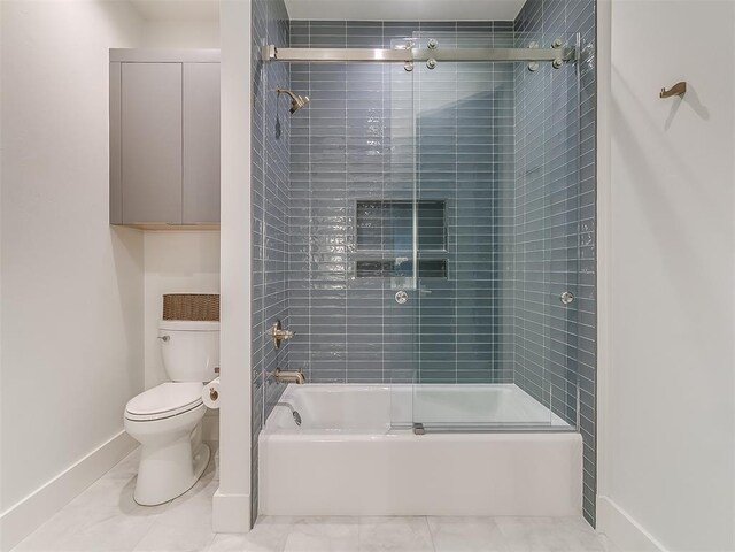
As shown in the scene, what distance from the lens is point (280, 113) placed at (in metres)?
2.38

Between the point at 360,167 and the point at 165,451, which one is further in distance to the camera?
the point at 360,167

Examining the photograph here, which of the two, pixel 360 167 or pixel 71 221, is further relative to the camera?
pixel 360 167

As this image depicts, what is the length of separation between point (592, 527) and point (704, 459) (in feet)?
2.26

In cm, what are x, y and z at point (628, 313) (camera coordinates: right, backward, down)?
(104, -162, 15)

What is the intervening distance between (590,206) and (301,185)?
169cm

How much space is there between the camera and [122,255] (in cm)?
243

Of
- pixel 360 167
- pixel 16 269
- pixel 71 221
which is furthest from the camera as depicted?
pixel 360 167

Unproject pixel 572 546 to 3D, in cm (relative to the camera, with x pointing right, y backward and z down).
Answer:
(82, -163, 108)

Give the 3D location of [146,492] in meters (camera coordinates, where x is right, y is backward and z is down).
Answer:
(-1.05, -1.93, 1.02)

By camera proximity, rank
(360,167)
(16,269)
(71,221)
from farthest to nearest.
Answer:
(360,167), (71,221), (16,269)

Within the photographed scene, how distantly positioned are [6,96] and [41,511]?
1.75 metres

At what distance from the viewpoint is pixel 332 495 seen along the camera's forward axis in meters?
1.82

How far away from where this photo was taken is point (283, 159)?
8.10ft

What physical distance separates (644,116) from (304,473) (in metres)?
2.01

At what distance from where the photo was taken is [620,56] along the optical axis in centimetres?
169

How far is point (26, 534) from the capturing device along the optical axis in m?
1.69

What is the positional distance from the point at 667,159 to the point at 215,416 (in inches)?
107

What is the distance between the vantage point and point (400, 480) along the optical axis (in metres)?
1.82

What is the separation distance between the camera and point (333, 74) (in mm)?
2650

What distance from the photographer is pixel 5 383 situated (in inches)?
65.1

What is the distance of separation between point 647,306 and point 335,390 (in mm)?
1710
